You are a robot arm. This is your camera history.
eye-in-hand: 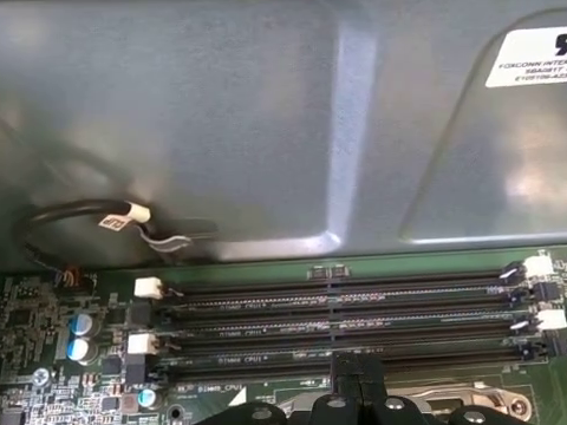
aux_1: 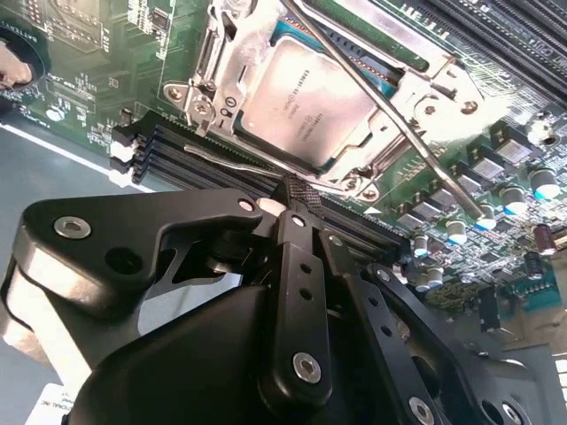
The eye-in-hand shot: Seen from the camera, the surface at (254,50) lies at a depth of 93 millimetres.
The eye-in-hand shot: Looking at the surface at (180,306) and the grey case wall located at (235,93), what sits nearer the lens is the grey case wall located at (235,93).
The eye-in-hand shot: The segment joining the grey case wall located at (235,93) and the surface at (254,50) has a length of 15 millimetres.
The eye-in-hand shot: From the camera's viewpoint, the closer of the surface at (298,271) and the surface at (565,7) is the surface at (565,7).
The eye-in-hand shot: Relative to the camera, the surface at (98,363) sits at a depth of 179 millimetres.
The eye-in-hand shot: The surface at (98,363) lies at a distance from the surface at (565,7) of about 182 millimetres.
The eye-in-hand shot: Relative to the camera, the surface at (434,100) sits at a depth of 103 millimetres.
